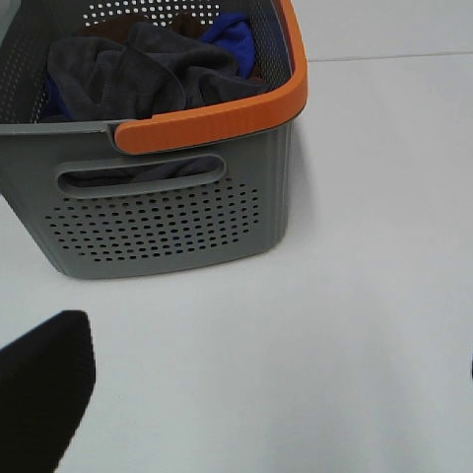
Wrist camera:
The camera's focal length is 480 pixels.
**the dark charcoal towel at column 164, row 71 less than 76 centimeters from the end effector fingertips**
Yep

